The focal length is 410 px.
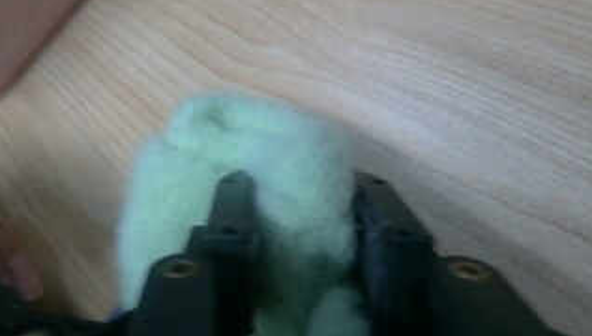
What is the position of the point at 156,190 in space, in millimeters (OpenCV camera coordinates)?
(-33, 5, 93)

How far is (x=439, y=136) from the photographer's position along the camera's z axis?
0.125 m

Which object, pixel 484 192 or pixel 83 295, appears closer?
pixel 484 192

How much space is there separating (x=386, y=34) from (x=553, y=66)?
0.051 m

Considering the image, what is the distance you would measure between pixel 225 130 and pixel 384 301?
54 mm

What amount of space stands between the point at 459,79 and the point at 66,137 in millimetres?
171

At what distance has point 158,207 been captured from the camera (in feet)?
0.302

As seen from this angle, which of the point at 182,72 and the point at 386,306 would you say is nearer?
the point at 386,306

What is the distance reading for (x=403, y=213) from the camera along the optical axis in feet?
0.267

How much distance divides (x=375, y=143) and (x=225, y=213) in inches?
2.65

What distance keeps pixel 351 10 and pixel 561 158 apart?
8.6 cm

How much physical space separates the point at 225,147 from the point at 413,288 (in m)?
0.052

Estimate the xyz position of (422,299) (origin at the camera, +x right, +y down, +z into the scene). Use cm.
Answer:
(2.2, 2.3, 7.1)

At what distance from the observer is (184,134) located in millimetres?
99

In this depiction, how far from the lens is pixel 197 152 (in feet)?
0.321

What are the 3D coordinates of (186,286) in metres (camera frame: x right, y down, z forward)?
(-0.018, 0.019, 0.063)

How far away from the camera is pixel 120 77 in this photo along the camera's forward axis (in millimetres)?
190

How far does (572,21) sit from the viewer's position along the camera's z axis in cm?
12.5

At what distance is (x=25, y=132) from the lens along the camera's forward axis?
202 millimetres

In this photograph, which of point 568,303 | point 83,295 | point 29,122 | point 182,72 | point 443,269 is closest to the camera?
point 443,269

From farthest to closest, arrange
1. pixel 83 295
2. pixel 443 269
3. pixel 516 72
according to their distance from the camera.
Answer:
1. pixel 83 295
2. pixel 516 72
3. pixel 443 269

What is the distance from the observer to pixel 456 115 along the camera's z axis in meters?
0.126

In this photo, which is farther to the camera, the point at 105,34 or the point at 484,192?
the point at 105,34
